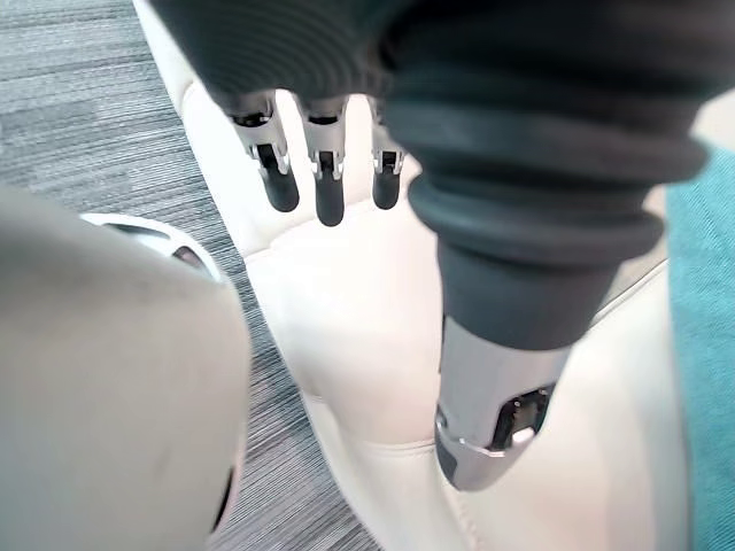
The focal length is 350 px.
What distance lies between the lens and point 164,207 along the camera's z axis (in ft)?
1.74

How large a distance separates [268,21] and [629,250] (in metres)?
0.07

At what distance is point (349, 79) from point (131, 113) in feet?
1.99

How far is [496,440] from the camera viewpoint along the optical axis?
0.08m

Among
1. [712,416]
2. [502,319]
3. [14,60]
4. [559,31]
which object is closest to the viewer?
[559,31]

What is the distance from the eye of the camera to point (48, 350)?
4.69 inches

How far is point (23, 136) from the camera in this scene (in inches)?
18.30

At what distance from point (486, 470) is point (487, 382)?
0.101 ft

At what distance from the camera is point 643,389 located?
252mm

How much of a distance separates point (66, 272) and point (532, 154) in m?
0.17

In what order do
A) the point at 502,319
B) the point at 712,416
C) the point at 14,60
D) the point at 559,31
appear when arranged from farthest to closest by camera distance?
1. the point at 14,60
2. the point at 712,416
3. the point at 502,319
4. the point at 559,31

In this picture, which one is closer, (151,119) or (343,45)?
(343,45)

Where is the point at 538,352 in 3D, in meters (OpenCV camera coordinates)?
(0.029, 0.012, 0.063)

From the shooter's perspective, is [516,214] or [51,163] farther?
[51,163]

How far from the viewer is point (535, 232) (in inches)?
2.01

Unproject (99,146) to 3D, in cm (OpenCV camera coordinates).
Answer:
(-39.7, -19.8, 49.7)

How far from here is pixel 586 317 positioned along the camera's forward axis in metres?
0.06

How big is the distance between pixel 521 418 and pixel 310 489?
23.62 inches

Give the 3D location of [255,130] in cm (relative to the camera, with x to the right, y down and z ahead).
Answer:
(-4.1, -5.2, 11.8)

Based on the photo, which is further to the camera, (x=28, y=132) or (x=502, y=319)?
(x=28, y=132)

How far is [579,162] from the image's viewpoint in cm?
4.7

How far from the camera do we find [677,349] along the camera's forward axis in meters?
0.27

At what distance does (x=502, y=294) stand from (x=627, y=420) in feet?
0.81
